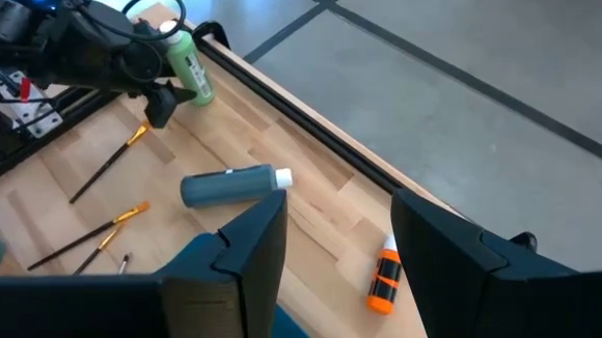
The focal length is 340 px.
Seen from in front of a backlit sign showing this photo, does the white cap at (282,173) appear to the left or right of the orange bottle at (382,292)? left
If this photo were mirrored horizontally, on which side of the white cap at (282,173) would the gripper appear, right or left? left
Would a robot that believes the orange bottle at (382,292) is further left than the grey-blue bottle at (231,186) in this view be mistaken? yes
